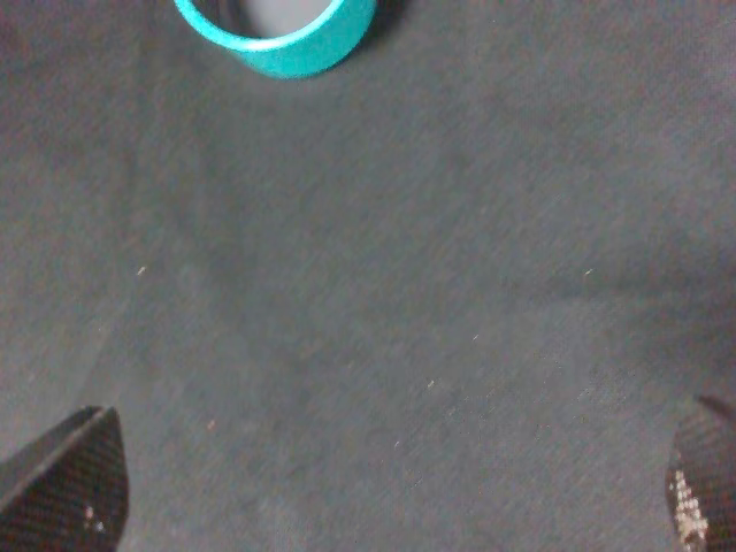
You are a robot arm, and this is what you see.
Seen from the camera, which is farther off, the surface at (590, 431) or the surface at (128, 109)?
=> the surface at (128, 109)
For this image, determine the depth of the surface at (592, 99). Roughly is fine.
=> about 42 cm
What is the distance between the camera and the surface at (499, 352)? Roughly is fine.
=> about 43 cm
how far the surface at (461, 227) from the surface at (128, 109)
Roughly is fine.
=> about 24 cm
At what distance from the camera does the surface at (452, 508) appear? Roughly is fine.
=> about 43 cm
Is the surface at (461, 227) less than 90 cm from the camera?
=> yes
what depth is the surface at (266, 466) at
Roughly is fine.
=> about 45 cm
